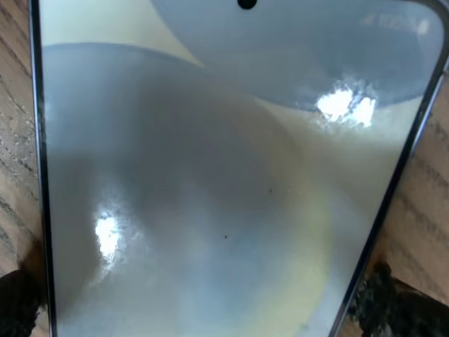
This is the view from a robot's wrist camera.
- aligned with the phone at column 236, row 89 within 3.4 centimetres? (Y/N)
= N
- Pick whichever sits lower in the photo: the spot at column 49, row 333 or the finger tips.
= the spot at column 49, row 333
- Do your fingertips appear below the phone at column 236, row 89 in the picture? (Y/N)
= Y
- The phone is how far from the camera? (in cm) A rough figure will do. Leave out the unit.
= 7
